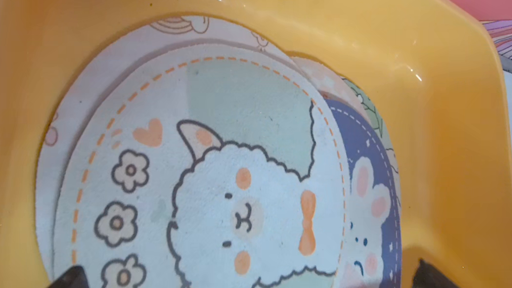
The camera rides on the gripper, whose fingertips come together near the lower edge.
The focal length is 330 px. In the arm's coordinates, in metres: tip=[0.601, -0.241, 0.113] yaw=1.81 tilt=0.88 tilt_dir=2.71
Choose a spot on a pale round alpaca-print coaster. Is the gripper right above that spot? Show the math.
Pale round alpaca-print coaster: at (209, 197)
Spot straight below the gripper: (146, 239)
Error right in the picture ≈ 0.031 m
Error up in the picture ≈ 0.016 m
Picture right, in the arm's axes = (cos(yaw), sin(yaw)) = (cos(1.81), sin(1.81)) = (-0.237, 0.972)
Picture up, in the arm's axes = (-sin(yaw), cos(yaw)) = (-0.972, -0.237)
Move = error right · picture right + error up · picture up = 0.031 · (-0.237, 0.972) + 0.016 · (-0.972, -0.237) = (-0.023, 0.026) m
New position = tip + move = (0.601, -0.241) + (-0.023, 0.026) = (0.578, -0.215) m
Distance to move = √((-0.023)² + 0.026²) = 0.035 m
Lined up (within 0.02 m)? 0.035 ≥ 0.02, so no
